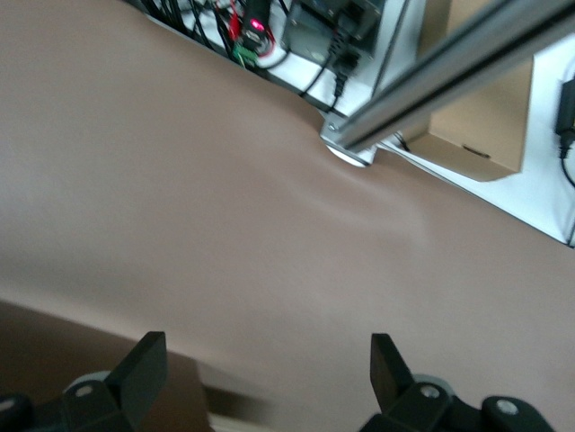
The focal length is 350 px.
Q1. Camera distance of the cardboard box at 476,117?
A1. Close to 47.5cm.

Q2. Give the 3D distance separating the aluminium post at 431,81 and the point at 137,347.
A2. Somewhere around 25.6cm.

Q3. Can you tell how far the aluminium post at 431,81 is from the camera?
A3. Roughly 25.8cm.

Q4. Camera-to-point at 320,394 range?
A4. About 42.8cm.

